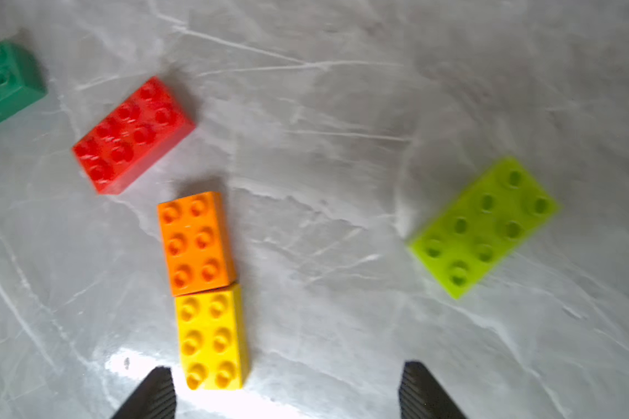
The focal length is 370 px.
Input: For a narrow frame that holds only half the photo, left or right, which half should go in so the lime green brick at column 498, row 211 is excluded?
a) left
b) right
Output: a) left
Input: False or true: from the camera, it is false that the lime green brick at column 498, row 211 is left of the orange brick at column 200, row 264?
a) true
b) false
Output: a) true
